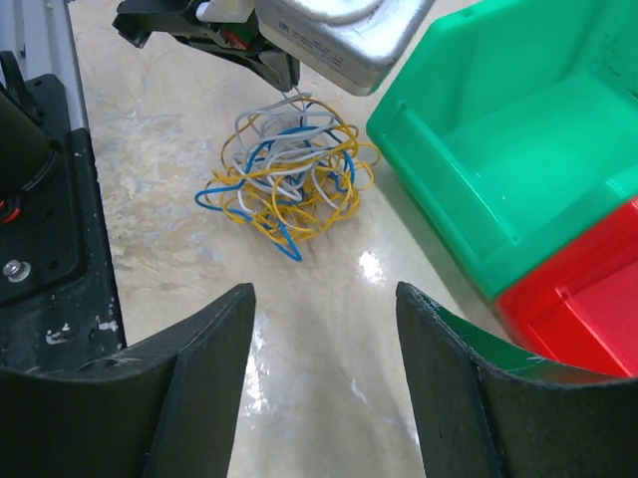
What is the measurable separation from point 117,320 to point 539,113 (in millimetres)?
287

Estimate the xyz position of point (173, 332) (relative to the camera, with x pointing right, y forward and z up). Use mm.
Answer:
(-37, 94, -21)

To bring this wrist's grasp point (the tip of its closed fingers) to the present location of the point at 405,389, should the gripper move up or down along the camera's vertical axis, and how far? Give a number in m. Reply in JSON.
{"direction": "down", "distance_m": 0.051}

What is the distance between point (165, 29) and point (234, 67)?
6.23 inches

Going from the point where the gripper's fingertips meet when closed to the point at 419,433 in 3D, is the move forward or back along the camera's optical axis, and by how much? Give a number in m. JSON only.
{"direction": "back", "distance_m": 0.037}

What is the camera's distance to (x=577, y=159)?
0.761 feet

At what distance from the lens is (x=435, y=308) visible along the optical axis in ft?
0.371

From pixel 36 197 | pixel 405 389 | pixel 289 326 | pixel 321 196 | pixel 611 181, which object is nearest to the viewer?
pixel 611 181

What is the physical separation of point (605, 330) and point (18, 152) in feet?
1.123

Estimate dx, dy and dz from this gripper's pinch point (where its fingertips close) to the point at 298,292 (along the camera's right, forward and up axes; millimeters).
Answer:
(-14, 66, -8)

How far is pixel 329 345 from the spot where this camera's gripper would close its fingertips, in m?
0.061

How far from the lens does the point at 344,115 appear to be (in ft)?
0.896

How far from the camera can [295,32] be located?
0.102 m

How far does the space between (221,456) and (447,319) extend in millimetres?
71

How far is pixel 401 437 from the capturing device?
0.177m

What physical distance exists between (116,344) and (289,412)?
10.3 centimetres

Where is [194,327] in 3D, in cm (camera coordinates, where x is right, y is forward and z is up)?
(-3.3, 9.8, -2.1)

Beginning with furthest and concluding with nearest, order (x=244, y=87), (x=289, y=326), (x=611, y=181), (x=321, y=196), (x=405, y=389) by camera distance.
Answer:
(x=244, y=87) > (x=321, y=196) > (x=289, y=326) > (x=405, y=389) > (x=611, y=181)

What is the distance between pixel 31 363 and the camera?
20.9 cm

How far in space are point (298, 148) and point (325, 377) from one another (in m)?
0.118

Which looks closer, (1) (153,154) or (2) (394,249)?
(2) (394,249)

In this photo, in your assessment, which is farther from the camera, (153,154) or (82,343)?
(153,154)

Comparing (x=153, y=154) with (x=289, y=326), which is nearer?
(x=289, y=326)

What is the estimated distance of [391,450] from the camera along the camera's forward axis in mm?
175

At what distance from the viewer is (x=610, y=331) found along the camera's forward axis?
0.603ft

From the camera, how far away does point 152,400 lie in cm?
6.3

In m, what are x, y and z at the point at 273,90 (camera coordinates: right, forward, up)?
(-0.040, 0.293, 0.116)
